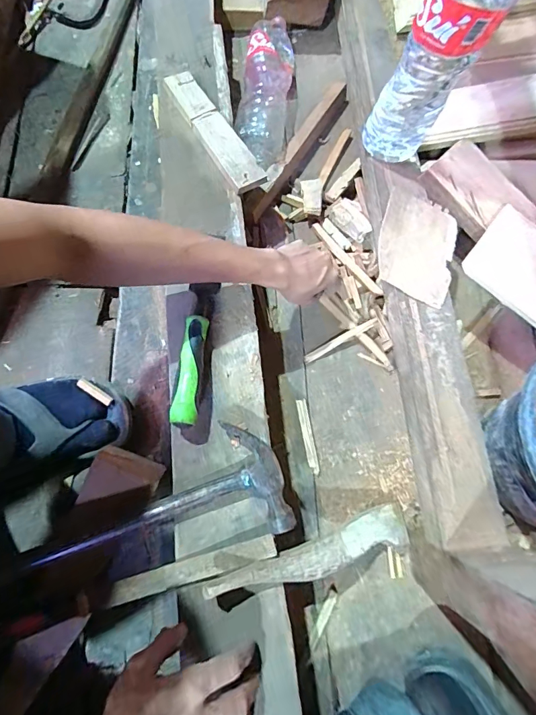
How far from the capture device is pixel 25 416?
0.49 metres

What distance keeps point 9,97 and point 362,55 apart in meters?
0.62

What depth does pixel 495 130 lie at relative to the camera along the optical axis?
2.047 ft

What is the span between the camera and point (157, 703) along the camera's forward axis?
0.36 m

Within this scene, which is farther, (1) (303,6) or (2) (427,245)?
(1) (303,6)

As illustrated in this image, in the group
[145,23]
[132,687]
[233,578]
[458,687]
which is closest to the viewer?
[132,687]

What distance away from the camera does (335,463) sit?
0.60m

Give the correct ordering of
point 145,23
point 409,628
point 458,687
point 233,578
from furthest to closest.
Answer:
1. point 145,23
2. point 409,628
3. point 458,687
4. point 233,578

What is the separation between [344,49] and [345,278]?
0.44 metres

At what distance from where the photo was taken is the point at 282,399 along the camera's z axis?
1.995 feet

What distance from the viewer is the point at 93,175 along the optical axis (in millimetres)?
605

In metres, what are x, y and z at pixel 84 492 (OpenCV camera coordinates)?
(-0.209, 0.142, 0.462)

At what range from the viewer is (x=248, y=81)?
61.5cm

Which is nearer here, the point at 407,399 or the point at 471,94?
the point at 407,399

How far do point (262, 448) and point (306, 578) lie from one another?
0.14 meters

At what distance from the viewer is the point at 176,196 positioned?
1.746 ft

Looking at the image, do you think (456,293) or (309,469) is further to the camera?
(456,293)

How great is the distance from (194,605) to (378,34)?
885mm

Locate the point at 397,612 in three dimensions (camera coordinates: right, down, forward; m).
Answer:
(0.155, 0.301, 0.584)

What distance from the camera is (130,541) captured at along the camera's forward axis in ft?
1.75

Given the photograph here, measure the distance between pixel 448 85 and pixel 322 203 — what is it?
244 millimetres

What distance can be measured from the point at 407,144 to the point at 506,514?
52.7 centimetres

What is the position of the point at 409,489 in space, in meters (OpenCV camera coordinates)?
(0.185, 0.163, 0.602)
